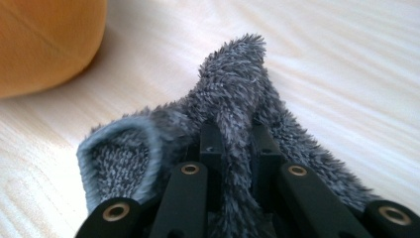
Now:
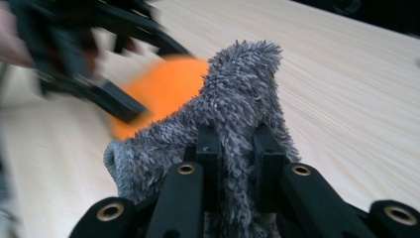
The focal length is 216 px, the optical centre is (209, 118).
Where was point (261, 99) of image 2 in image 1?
moved
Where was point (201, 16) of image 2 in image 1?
out of view
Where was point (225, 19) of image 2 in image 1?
out of view
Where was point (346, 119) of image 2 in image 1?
out of view
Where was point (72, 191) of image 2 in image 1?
out of view
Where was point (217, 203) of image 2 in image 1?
moved
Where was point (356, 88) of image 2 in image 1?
out of view
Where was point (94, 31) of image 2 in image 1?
out of view
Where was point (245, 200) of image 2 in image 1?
moved
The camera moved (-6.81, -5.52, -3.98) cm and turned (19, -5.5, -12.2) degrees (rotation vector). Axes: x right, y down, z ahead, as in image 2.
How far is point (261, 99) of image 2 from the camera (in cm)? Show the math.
In image 1: it moved, so can't triangulate
Depth by eye ~ 8.9 cm
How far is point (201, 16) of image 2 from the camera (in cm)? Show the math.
In image 1: out of view, so can't triangulate
Depth by eye ~ 46.1 cm
